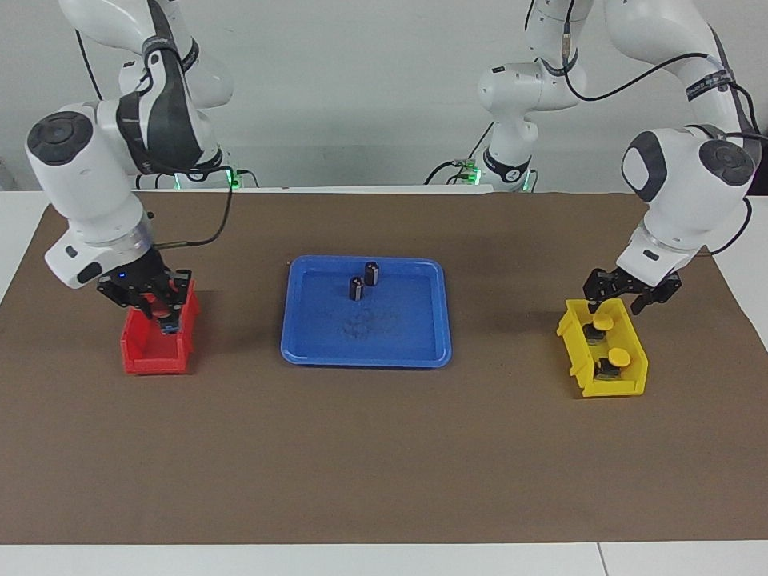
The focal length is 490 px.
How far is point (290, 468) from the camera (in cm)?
84.9
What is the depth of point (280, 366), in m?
0.961
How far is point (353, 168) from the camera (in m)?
2.000
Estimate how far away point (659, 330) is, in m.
1.024
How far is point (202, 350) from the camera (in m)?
0.975
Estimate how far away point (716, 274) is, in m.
1.115
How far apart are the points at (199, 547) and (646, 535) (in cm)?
71.7
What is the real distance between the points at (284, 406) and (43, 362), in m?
0.479
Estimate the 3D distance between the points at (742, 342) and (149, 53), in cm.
121.3
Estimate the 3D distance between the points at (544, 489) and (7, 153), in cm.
209.6
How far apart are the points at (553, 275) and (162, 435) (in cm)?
87.0
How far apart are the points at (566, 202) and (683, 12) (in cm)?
55.9
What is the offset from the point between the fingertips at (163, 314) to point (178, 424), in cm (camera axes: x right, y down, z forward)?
-0.6, 20.3, 8.3
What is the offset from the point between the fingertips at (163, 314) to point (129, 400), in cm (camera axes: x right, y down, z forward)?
-10.6, 16.5, 10.9
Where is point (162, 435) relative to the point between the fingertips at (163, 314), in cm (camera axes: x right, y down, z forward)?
-3.1, 22.0, 7.3
